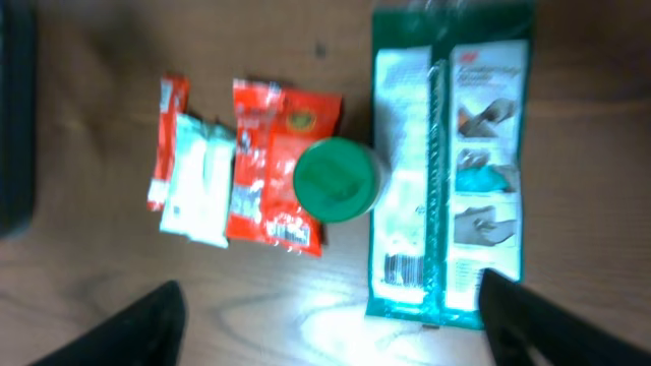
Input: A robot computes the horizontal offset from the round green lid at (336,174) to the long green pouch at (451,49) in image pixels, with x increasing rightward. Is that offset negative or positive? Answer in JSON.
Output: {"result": "positive"}
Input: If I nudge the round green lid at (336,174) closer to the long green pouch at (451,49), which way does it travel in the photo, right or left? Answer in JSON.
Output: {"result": "right"}
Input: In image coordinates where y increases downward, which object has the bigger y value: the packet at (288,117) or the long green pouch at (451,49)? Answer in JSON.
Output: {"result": "the packet"}
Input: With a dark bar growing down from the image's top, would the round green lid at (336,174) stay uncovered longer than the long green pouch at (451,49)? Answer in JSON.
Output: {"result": "yes"}
